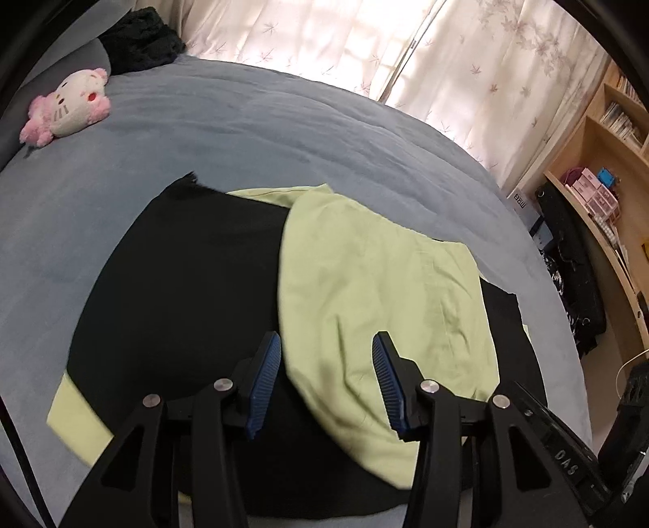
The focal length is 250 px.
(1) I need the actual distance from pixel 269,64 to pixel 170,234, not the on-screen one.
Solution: 41.9 in
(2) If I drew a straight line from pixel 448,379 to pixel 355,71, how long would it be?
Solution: 46.4 in
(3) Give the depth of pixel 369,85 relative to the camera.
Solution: 34.4 in
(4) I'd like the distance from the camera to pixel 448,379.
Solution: 7.5 in
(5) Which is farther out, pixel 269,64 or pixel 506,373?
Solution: pixel 269,64
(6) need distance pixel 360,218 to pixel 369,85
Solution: 39.8 in
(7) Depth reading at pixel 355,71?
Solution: 32.4 in
